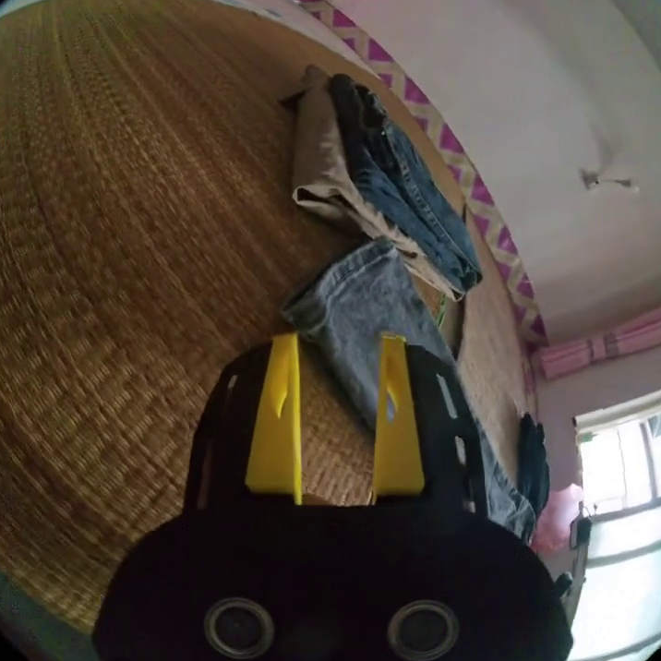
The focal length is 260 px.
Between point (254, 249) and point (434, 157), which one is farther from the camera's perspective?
point (434, 157)

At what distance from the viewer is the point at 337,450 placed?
0.199 meters

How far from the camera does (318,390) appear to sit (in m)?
0.204

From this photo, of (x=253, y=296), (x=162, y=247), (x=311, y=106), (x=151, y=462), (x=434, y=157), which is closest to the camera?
(x=151, y=462)

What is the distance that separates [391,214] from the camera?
0.300 m

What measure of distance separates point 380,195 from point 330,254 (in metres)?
0.097

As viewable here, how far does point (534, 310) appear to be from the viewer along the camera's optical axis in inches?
68.14

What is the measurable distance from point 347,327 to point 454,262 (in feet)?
1.012

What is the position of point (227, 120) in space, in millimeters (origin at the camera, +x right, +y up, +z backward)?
(-113, 223, -214)

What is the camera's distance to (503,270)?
168.2cm

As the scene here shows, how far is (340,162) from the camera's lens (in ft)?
0.753

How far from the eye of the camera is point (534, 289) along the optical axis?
1.636 m

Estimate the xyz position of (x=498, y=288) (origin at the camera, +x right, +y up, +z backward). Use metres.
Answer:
(0.936, 0.237, -1.272)

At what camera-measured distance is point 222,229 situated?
0.600ft

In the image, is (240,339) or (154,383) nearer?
(154,383)

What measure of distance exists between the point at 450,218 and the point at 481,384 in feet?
1.254

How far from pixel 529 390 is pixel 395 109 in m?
1.709

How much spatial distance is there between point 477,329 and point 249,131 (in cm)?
67.3

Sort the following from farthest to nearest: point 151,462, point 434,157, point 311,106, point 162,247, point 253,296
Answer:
point 434,157, point 311,106, point 253,296, point 162,247, point 151,462

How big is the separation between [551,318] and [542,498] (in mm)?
1629

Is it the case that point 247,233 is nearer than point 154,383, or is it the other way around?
point 154,383

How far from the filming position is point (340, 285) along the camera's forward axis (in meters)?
0.226

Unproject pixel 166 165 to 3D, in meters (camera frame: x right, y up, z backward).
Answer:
(-0.130, 0.128, -0.158)
